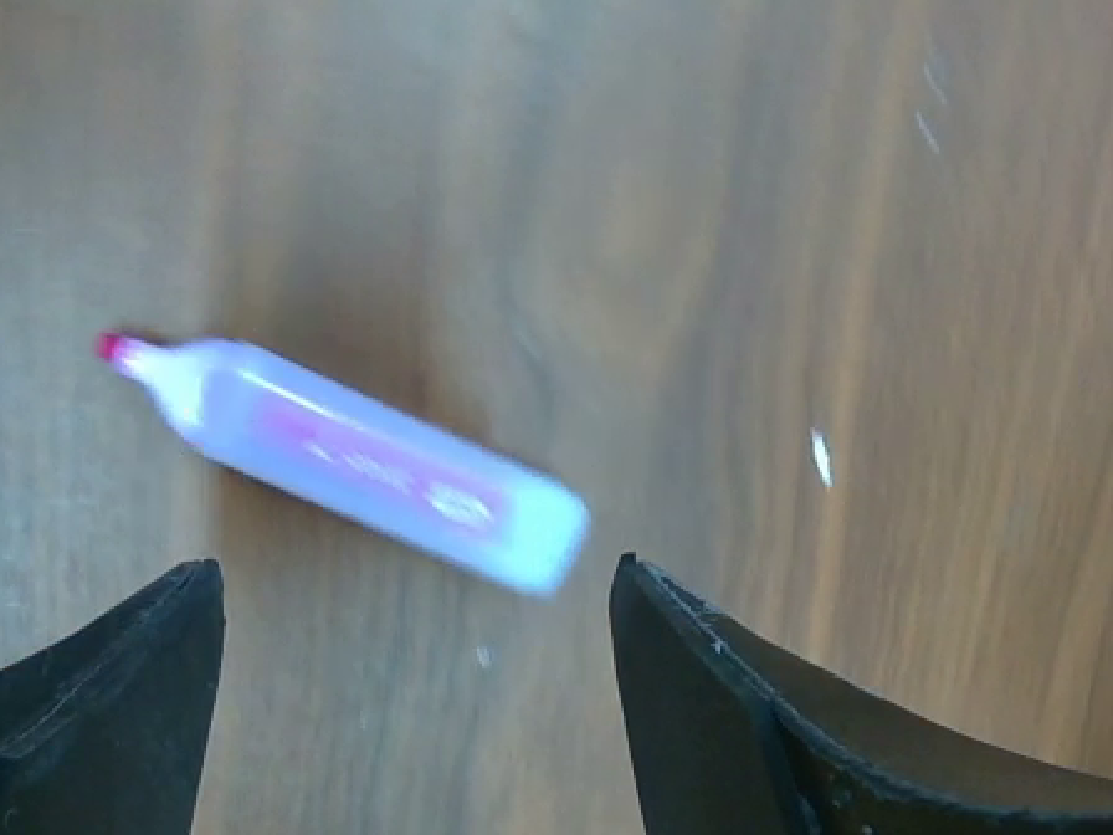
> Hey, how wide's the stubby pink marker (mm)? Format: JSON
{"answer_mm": 23}
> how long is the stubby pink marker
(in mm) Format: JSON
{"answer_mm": 104}
